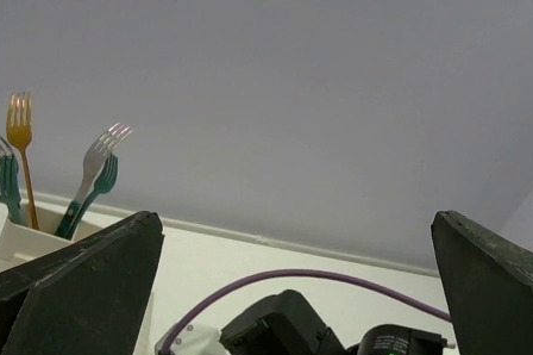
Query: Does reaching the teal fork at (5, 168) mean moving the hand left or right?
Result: Left!
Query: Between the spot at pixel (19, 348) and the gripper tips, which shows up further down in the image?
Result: The spot at pixel (19, 348) is further down in the image.
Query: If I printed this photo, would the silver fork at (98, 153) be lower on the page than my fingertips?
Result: No.
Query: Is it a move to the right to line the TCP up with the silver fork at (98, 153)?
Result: no
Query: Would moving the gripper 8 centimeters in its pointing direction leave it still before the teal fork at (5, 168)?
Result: yes
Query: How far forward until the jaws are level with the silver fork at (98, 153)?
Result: 23.6 centimeters in the pointing direction.
